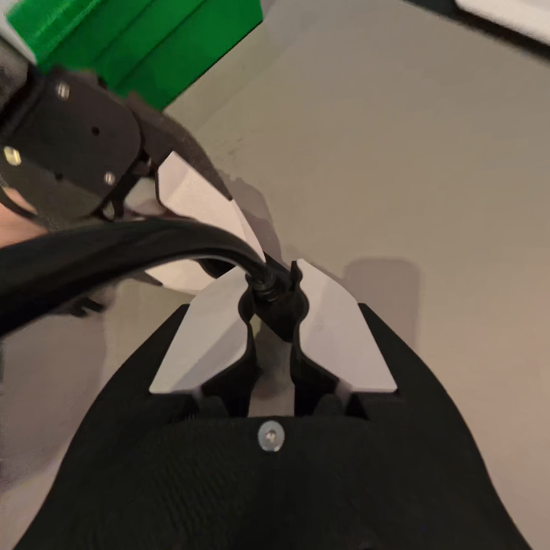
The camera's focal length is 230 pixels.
<question>Depth of the spot at (285,129) from the viewer?</question>
<answer>230 mm</answer>
<question>Depth-wise, which is further back, the spot at (151,351) or the spot at (393,60)?</question>
<answer>The spot at (393,60)</answer>
<question>Now determine: the spot at (135,75) or the spot at (397,201), which is farther from the camera?</question>
<answer>The spot at (135,75)</answer>
<question>How far does the spot at (41,445) lie from the point of view of this shot?</question>
<answer>215 mm</answer>
<question>Say whether the spot at (206,363) is located less than 50 mm from the camera that shot this. (Y/N)</question>
<answer>N</answer>
<question>What is the direct line distance between the spot at (206,363) and the spot at (41,445)?</question>
<answer>277 mm</answer>
<question>Work out how far the spot at (397,201) is from the spot at (285,129).</question>
<answer>134 mm</answer>
